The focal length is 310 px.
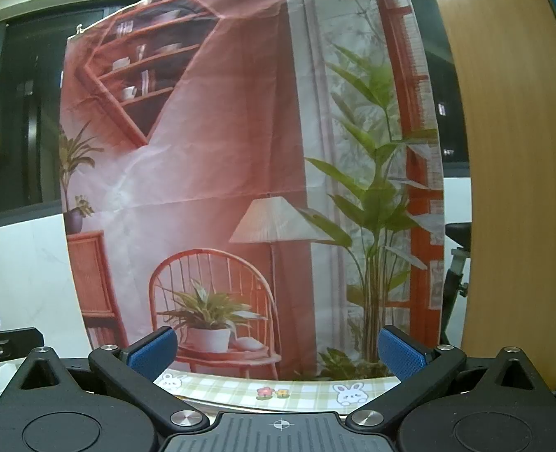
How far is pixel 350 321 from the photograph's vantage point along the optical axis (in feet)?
2.915

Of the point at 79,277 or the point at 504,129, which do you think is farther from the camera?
the point at 79,277

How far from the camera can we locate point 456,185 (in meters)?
1.277

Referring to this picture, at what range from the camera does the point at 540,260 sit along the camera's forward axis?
489 millimetres

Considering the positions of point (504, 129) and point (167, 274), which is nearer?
point (504, 129)

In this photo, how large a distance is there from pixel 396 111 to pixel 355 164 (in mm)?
207

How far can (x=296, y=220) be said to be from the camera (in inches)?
34.43

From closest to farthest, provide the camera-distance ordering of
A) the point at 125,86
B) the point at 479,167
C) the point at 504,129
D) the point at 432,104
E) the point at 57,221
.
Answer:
the point at 504,129, the point at 479,167, the point at 432,104, the point at 125,86, the point at 57,221

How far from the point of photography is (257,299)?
913 millimetres

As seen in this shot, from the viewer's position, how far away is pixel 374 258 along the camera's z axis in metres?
0.860

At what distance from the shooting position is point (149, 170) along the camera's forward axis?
35.64 inches

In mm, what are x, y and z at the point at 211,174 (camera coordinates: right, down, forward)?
(-195, -154, 886)

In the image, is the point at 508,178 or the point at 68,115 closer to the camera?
the point at 508,178

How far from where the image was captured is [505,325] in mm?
566

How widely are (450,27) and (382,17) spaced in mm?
238

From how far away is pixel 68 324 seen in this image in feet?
3.973

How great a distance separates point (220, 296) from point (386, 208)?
56.2cm

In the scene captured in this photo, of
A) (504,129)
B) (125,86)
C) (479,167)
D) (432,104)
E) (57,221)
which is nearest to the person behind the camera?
(504,129)

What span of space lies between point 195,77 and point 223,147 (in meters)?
0.254

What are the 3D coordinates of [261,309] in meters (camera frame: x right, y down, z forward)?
(-0.050, 0.254, 0.916)

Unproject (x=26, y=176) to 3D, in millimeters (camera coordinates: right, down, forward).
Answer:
(-1450, -328, 1331)

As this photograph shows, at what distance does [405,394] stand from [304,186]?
32.15 inches

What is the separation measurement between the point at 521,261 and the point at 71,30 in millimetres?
2382
